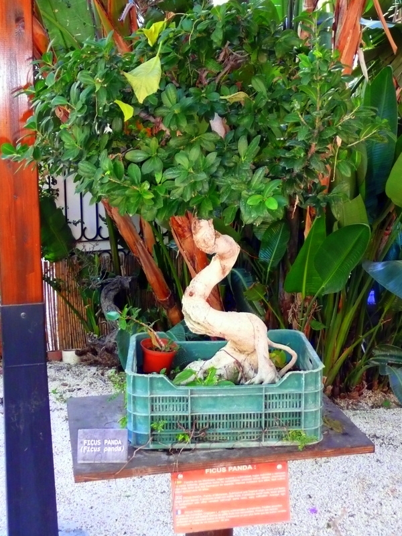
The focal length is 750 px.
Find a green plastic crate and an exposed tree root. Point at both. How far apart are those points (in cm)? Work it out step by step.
Green plastic crate: at (224, 403), depth ≈ 193.8 cm
Exposed tree root: at (228, 325), depth ≈ 206.5 cm
Gap across the image ≈ 19.3 cm
Depth gap = 206.5 - 193.8 = 12.7 cm
Distance = sqrt(gap across the image^2 + depth gap^2) = sqrt(19.3^2 + 12.7^2) = 23.1 cm
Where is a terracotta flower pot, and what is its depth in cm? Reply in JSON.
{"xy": [156, 357], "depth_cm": 210.7}
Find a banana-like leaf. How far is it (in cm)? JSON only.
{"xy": [378, 149], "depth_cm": 303.6}
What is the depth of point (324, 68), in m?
1.78
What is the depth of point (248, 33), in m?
1.89
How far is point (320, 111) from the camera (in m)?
1.79
